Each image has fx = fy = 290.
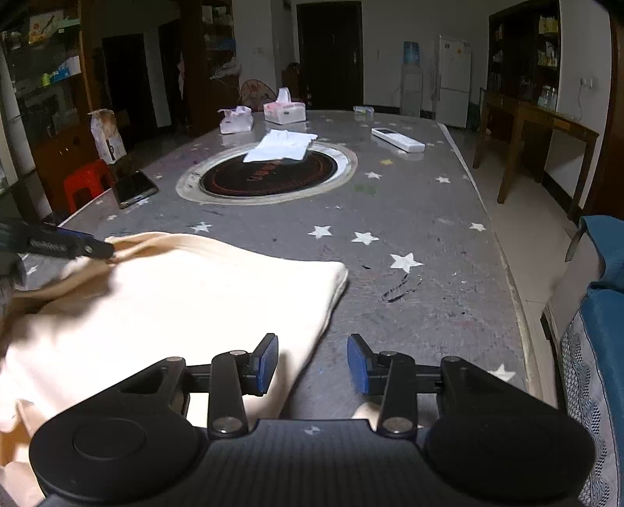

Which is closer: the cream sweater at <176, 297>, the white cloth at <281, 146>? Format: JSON {"result": "cream sweater"}
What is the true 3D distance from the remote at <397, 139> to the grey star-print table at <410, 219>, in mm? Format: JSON {"result_mm": 308}
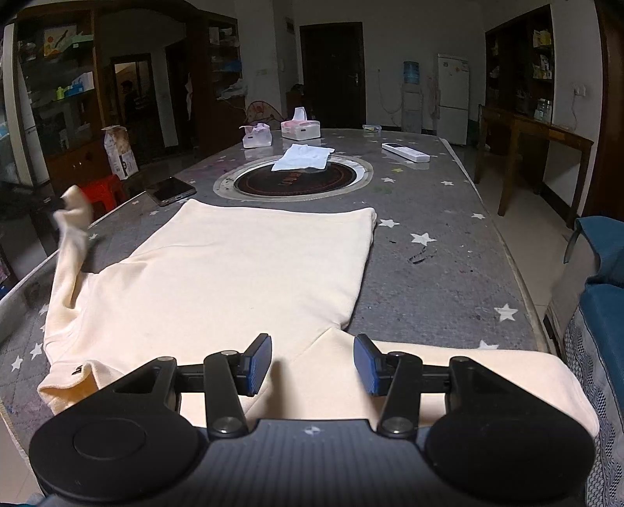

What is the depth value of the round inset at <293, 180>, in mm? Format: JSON {"result_mm": 527}
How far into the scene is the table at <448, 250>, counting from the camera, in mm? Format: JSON {"result_mm": 297}
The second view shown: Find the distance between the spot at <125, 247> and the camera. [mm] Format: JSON {"result_mm": 355}
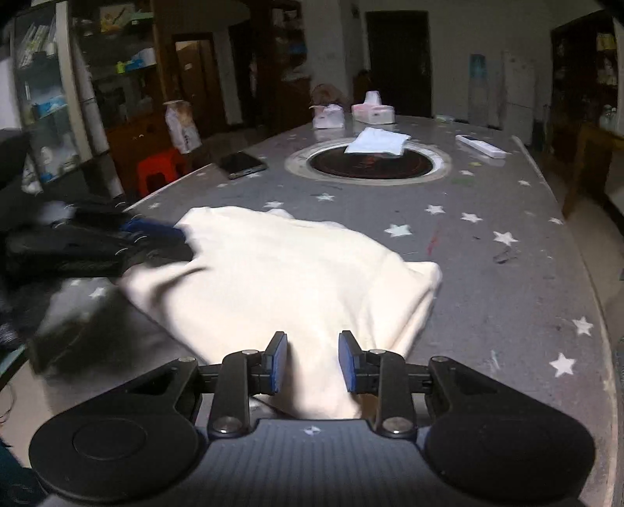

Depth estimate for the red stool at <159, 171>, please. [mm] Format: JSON {"result_mm": 1759}
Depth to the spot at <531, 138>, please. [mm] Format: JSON {"result_mm": 2999}
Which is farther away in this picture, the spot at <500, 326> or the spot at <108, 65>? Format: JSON {"result": "spot at <108, 65>"}
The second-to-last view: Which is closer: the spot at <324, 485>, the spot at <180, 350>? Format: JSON {"result": "spot at <324, 485>"}
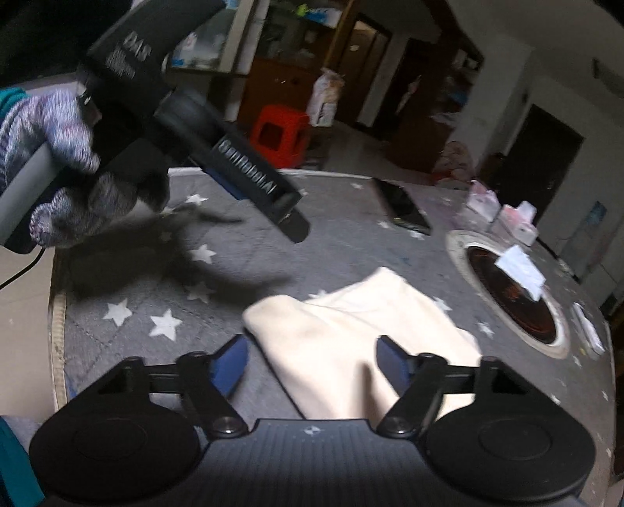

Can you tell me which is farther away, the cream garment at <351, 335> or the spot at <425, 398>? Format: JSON {"result": "cream garment at <351, 335>"}
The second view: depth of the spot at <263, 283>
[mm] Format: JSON {"result_mm": 260}
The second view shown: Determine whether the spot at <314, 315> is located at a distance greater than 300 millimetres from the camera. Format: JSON {"result": false}
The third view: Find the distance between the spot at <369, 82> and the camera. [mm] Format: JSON {"result_mm": 3787}
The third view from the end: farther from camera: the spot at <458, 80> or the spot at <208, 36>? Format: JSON {"result": "spot at <458, 80>"}
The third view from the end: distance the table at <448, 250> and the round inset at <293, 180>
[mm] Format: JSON {"result_mm": 332}
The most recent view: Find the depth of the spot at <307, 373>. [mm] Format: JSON {"result_mm": 161}
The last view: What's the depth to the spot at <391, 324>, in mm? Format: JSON {"result_mm": 214}
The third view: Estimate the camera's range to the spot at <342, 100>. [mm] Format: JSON {"result_mm": 3666}
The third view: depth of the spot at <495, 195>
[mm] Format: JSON {"result_mm": 353}
